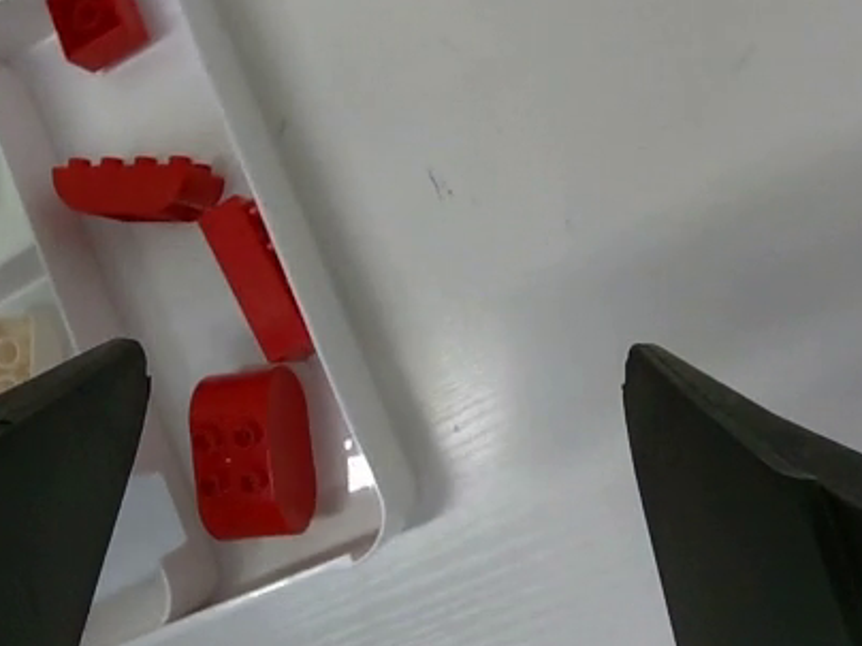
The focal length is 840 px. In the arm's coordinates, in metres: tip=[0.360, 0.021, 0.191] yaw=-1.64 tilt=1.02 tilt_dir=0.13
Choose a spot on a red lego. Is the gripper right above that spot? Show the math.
Red lego: at (250, 421)
Spot straight below the gripper: (544, 360)
Error right in the picture ≈ -0.098 m
Error up in the picture ≈ -0.023 m
Picture right, in the arm's axes = (cos(yaw), sin(yaw)) = (cos(-1.64), sin(-1.64)) = (-0.069, -0.998)
Picture up, in the arm's axes = (-sin(yaw), cos(yaw)) = (0.998, -0.069)
Move = error right × picture right + error up × picture up = -0.098 × (-0.069, -0.998) + (-0.023) × (0.998, -0.069) = (-0.016, 0.099) m
Goal = tip + move = (0.360, 0.021) + (-0.016, 0.099) = (0.344, 0.120) m
Length of the move = √((-0.016)² + 0.099²) = 0.100 m
Lined up (within 0.02 m)? 0.100 ≥ 0.02, so no
